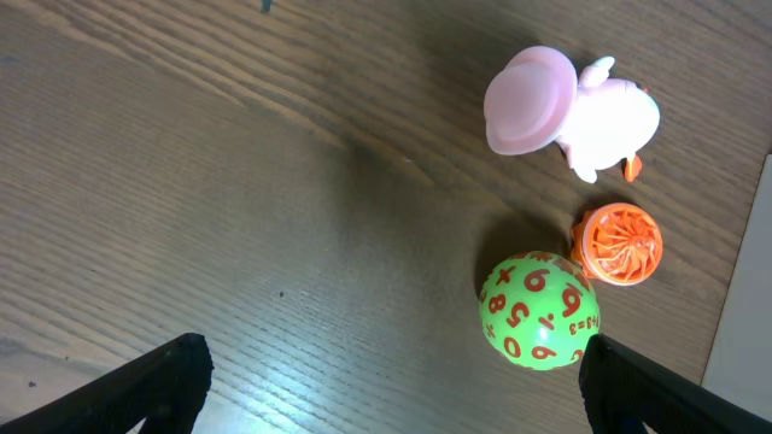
To center on the small orange ridged toy at 618,235, the arm must translate right.
To point straight at the pale pink toy at 596,115, the robot's hand shifts in its camera picture up.
For the fingertips to be even with the pale pink toy at 596,115, the arm must advance 169 millimetres.
The arm's lateral step to align the jaws with the pale pink toy at 596,115 is 126 millimetres to the right.
The estimated depth of the small orange ridged toy at 618,235 from the camera is 244 millimetres.
The range from the camera to the green ball is 198 millimetres.
